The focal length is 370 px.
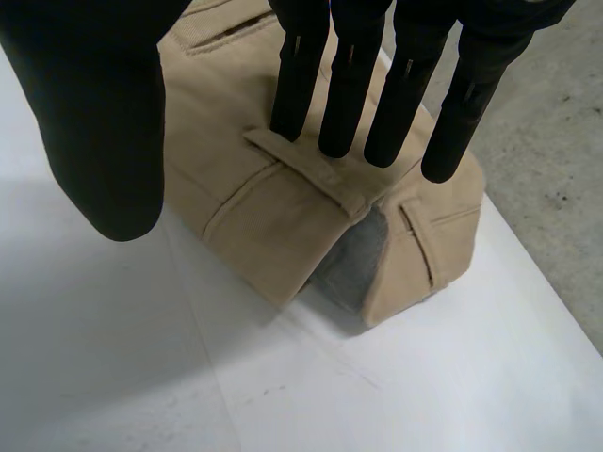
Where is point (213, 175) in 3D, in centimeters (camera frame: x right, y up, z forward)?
(-3.2, 1.8, 13.9)

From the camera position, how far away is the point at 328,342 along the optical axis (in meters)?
0.157

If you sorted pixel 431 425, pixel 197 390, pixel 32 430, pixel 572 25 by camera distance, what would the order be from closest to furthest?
1. pixel 32 430
2. pixel 197 390
3. pixel 431 425
4. pixel 572 25

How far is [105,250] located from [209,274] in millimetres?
36

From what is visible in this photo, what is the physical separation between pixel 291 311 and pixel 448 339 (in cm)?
12.1

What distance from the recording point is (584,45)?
46.4 cm

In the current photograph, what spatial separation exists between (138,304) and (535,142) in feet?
1.816

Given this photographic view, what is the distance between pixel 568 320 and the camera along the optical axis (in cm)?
45.2

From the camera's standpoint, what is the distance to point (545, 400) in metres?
0.270

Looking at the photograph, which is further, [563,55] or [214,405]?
[563,55]

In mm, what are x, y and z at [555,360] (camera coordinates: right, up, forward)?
(233, -124, 333)

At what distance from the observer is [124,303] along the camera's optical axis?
4.50 inches

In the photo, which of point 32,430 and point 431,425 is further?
point 431,425

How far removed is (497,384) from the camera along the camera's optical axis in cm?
23.2

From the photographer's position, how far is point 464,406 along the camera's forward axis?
0.644ft

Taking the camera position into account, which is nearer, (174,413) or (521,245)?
(174,413)

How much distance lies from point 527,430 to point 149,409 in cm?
23.3

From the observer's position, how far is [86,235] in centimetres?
11.8

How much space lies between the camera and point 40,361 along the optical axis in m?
0.095

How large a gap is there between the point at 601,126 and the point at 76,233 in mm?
573

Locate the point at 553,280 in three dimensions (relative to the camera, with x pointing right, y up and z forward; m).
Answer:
(0.350, -0.079, 0.504)

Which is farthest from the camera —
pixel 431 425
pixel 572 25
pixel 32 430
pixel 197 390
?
pixel 572 25

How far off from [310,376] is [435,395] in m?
0.082
